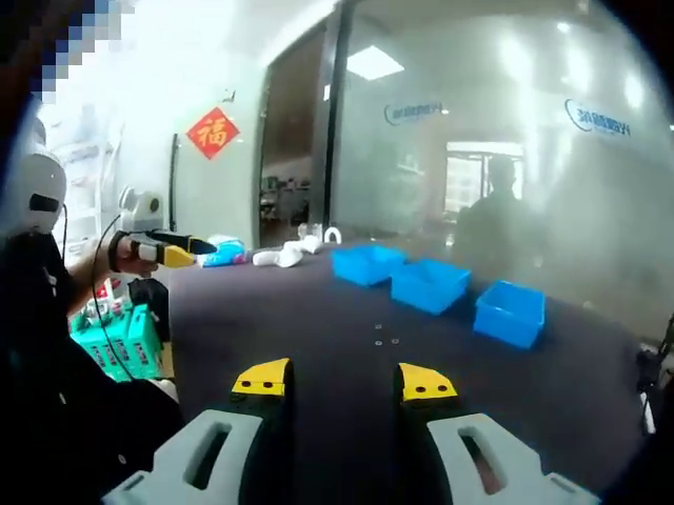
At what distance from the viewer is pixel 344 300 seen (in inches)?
16.00

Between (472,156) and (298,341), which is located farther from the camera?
(472,156)

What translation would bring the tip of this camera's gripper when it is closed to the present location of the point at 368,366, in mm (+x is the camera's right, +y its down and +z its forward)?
(11, 68, 108)

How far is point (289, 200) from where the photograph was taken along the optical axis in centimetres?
154.2

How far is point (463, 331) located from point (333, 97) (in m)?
1.072

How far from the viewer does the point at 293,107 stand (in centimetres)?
122.7

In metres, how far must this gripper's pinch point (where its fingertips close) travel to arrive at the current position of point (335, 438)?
0.096

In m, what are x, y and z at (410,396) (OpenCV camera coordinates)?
(0.024, 0.054, 0.073)

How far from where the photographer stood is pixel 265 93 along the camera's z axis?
1.403 meters

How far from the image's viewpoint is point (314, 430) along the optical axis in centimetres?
14.6

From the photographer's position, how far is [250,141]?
147.8cm

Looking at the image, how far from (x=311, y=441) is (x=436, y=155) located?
0.752m

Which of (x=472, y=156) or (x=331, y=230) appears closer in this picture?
(x=472, y=156)

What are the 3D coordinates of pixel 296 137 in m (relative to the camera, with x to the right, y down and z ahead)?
(-0.339, -0.788, 1.263)

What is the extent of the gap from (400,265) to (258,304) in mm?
354

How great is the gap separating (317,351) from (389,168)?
0.698 m

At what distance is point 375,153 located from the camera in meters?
0.791

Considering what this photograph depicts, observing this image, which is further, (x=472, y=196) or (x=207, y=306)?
(x=472, y=196)

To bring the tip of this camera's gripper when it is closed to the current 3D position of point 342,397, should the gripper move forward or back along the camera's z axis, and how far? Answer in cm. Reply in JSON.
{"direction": "forward", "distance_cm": 6.0}

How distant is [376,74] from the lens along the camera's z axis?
697mm

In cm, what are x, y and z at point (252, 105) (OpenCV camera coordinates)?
(-79.0, -125.4, 138.0)

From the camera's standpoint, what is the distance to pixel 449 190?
2.027 ft

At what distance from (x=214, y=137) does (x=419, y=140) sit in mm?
1518

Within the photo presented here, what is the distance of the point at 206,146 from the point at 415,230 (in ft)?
5.258

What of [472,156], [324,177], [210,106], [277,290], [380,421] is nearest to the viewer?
[380,421]

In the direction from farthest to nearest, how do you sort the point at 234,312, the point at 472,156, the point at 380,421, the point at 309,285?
the point at 472,156, the point at 309,285, the point at 234,312, the point at 380,421

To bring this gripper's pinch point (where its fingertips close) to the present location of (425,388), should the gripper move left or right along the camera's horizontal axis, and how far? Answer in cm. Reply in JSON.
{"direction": "right", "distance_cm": 2.0}
